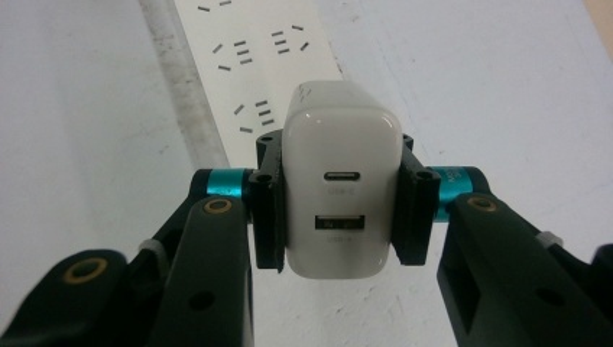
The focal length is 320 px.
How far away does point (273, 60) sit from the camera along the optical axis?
20.1 centimetres

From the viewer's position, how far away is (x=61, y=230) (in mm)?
196

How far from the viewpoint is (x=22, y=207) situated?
0.195 meters

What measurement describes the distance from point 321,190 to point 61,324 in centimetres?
6.1

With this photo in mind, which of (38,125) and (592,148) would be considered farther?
(592,148)

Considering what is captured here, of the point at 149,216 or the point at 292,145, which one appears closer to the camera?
the point at 292,145

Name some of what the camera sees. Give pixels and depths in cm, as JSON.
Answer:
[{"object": "white charger", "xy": [340, 195], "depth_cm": 8.8}]

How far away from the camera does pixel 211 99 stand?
7.56 inches

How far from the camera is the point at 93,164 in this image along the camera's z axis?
204 mm

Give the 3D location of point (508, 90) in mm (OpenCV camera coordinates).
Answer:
(167, -68, 258)

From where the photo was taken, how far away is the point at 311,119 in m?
0.083

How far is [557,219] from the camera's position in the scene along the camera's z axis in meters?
0.247

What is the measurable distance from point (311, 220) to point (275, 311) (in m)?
0.142

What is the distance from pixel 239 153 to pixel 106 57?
122mm

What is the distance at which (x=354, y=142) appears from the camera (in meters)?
0.084

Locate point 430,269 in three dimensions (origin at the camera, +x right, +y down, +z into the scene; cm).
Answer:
(9.0, 7.0, 22.7)

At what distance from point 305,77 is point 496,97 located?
165 mm
